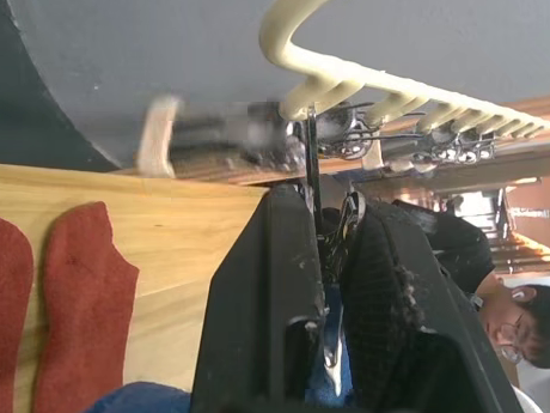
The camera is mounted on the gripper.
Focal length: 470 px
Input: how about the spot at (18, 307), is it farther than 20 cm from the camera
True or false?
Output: true
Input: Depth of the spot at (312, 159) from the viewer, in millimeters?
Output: Somewhere near 95 mm.
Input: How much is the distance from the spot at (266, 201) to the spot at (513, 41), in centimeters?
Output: About 74.1 cm, straight-line.
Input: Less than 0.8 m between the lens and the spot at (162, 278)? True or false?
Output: true
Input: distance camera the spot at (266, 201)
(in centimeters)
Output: It's 8.4 cm away.
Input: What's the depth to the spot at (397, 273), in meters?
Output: Around 0.069 m.
